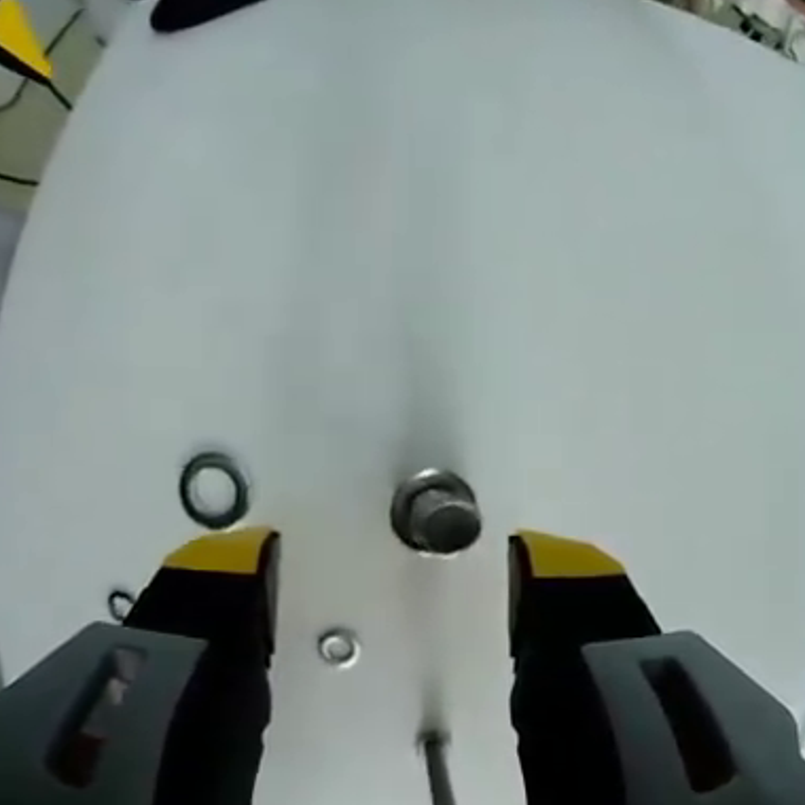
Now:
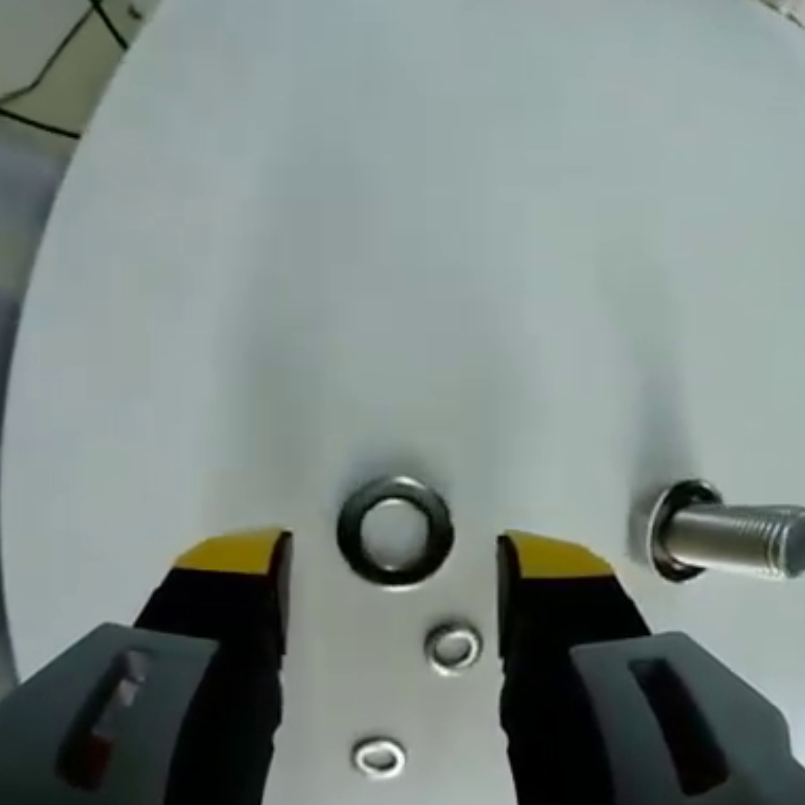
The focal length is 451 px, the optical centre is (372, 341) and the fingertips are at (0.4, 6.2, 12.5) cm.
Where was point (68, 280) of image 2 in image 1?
[30, 316]
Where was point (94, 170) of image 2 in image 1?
[51, 219]
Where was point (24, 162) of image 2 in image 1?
out of view
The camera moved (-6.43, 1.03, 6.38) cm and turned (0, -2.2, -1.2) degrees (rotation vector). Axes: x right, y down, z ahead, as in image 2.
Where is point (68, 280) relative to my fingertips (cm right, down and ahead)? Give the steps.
In image 1: (30, 316)
Lens distortion: too large to triangulate
Estimated depth: about 16.2 cm
Right of the camera: about -13.2 cm
Down from the camera: about -2.7 cm
Offset = (right, down, depth) - fingertips = (-13.2, -2.7, 16.2) - (0.4, 6.2, 12.5) = (-13.6, -8.9, 3.7) cm
Is that point where the fingertips would close? no
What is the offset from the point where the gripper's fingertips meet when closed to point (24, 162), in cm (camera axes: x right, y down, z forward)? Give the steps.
In image 1: out of view, so can't triangulate
Estimated depth: about 17.0 cm
Right of the camera: about -18.4 cm
Down from the camera: about -9.5 cm
Offset = (right, down, depth) - fingertips = (-18.4, -9.5, 17.0) - (0.4, 6.2, 12.5) = (-18.8, -15.7, 4.5) cm
Is that point where the fingertips would close? no
